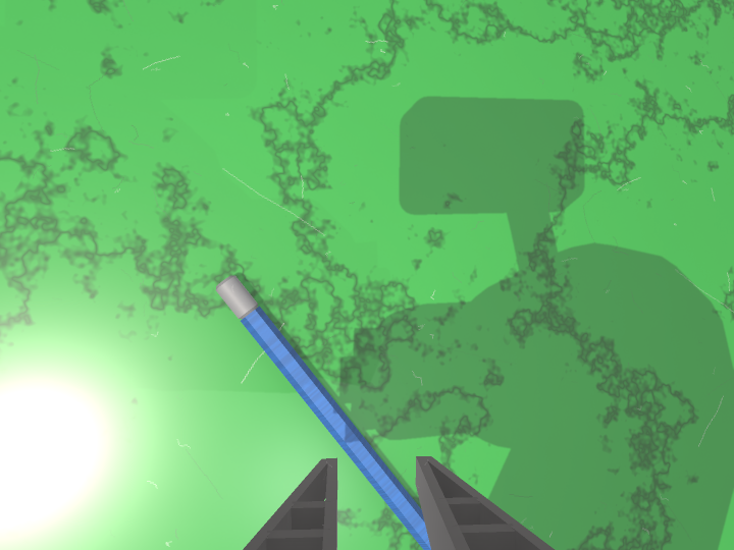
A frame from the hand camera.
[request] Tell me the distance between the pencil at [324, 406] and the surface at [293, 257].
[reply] The distance is about 56 millimetres.
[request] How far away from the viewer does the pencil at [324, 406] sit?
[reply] I'd say 185 millimetres.
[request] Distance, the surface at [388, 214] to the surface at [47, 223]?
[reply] Estimated: 120 millimetres.
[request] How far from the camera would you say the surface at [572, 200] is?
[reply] Estimated at 224 millimetres.
